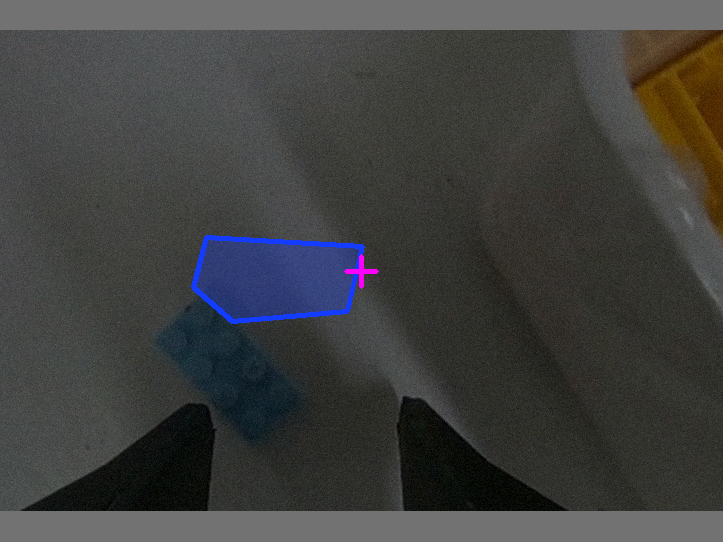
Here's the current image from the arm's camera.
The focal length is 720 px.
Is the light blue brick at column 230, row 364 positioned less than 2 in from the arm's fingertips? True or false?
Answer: True.
